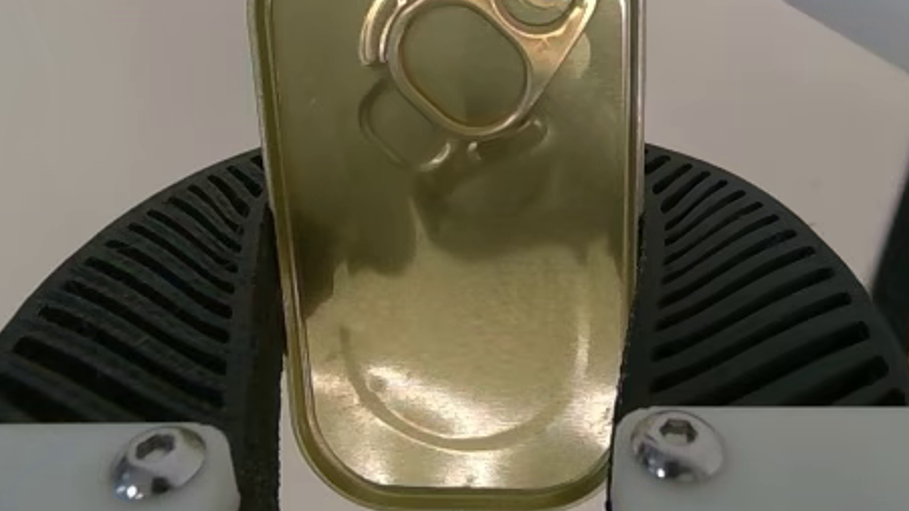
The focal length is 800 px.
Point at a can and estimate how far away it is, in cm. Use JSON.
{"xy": [447, 29], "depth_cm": 10.0}
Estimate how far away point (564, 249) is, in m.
0.10
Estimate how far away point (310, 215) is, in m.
0.11
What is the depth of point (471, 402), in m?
0.11
